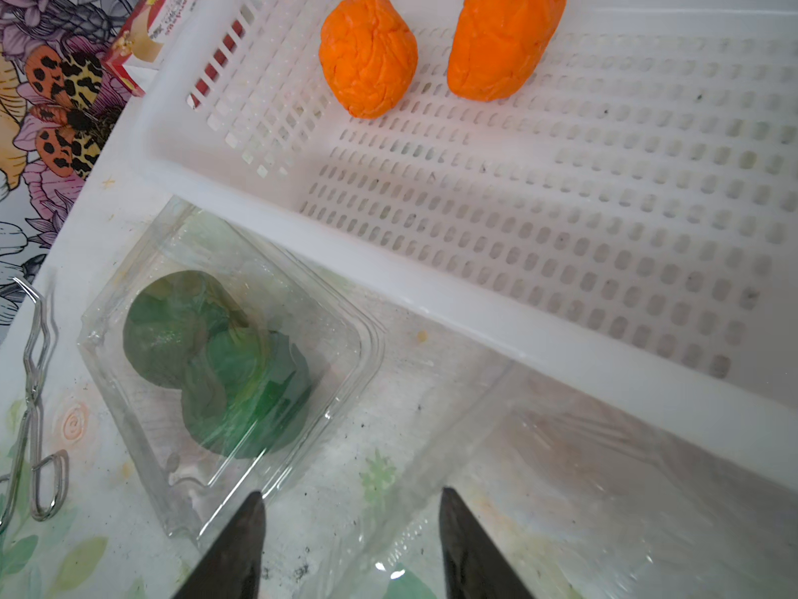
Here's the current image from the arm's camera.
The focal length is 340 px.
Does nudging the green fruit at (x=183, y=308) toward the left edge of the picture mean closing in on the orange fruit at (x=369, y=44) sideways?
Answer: no
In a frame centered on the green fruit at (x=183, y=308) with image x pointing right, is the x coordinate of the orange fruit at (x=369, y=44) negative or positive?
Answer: positive
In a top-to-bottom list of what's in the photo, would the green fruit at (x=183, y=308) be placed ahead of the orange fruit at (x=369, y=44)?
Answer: no
